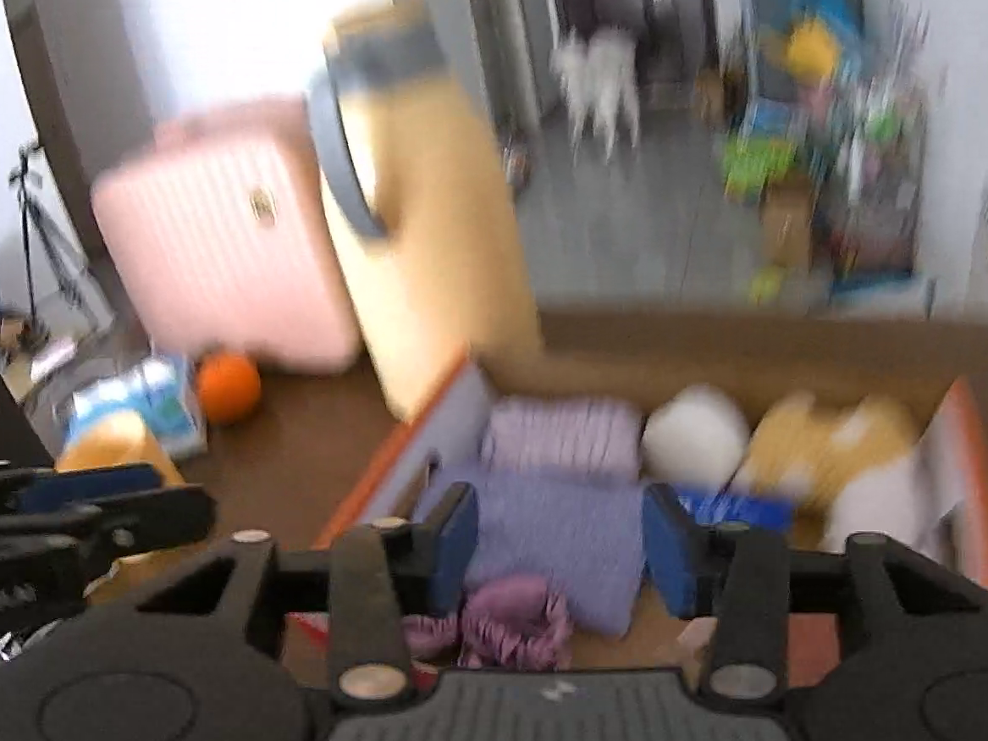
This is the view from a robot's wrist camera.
- If the ratio of the length of the white puff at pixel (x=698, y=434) to the length of the tall yellow jug were reported as less than 1, would that be an error?
- no
- To stop the white puff from being pushed sideways into the tall yellow jug, which side of the white puff should a stopper go on, left or right, as the camera sees it?
- left
- Suppose the white puff is dragged straight away from the tall yellow jug. Which way does it move in the camera's view, left or right?
- right
- Which of the tall yellow jug or the white puff would leave more free room in a box after being packed?
- the white puff
